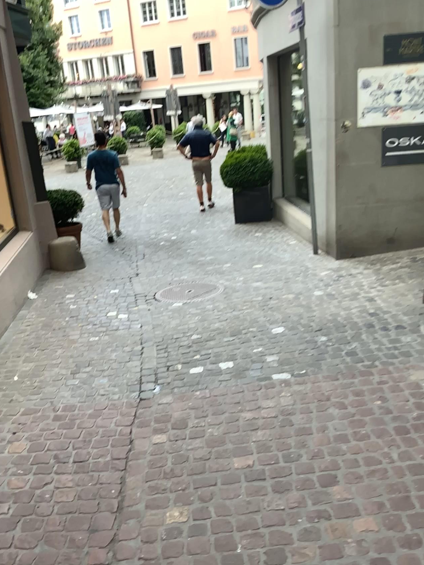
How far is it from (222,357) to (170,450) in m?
1.18

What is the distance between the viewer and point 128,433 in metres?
3.03

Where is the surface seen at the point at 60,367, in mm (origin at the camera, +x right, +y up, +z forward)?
(-1120, -631, 3949)

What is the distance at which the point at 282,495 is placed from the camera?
2377 millimetres

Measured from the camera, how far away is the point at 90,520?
92.4 inches

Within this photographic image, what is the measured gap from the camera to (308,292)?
488 centimetres

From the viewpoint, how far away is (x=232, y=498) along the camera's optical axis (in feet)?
7.88

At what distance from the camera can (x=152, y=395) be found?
11.4 feet

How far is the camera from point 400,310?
4.26m

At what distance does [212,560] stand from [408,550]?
0.72 meters

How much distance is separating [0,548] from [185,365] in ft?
6.10

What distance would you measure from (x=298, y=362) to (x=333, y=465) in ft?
3.90

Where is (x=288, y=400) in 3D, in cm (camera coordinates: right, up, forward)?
(46, -71, 321)

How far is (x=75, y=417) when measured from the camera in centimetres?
323

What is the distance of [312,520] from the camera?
7.21 ft

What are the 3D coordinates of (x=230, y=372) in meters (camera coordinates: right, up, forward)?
(0.13, -0.62, 3.68)

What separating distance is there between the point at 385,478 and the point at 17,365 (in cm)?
275

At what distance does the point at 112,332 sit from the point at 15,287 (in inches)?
44.2
